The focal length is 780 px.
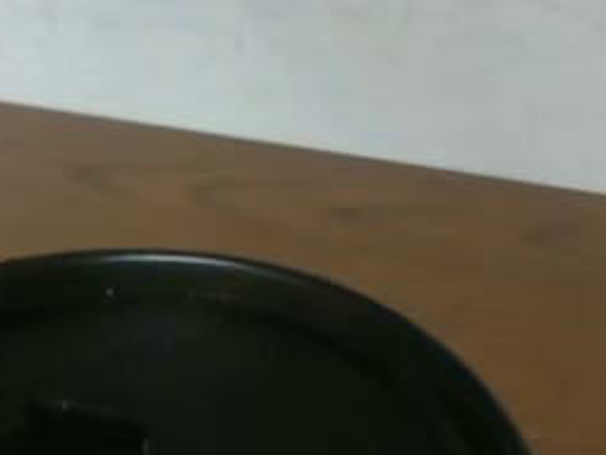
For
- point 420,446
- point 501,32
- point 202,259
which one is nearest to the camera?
point 420,446

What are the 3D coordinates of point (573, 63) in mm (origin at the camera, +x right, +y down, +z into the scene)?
(203, -123, 565)

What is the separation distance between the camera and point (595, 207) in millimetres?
592

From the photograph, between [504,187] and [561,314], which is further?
[504,187]

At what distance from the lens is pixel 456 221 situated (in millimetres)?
560

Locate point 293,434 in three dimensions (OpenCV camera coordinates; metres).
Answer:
(-0.003, 0.095, 0.355)

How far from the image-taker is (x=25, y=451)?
1.133ft

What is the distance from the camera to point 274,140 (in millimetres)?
662

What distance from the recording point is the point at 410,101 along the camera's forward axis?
2.009 ft

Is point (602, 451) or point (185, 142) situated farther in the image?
point (185, 142)

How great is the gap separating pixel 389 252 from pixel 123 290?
17.2 centimetres

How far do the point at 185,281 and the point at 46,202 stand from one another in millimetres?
164

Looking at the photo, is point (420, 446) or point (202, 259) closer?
point (420, 446)

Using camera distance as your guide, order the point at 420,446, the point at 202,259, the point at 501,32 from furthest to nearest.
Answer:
the point at 501,32 > the point at 202,259 > the point at 420,446

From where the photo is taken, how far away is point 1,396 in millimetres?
376

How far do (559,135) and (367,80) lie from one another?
6.15 inches

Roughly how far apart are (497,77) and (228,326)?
29.9cm

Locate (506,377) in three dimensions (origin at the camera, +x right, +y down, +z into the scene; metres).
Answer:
(0.108, 0.079, 0.399)

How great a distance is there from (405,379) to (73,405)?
157mm

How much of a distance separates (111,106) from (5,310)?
1.006 ft

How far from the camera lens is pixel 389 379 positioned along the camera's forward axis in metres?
0.386

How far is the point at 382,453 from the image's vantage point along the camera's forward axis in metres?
0.343

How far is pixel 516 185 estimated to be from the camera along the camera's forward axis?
2.039 ft
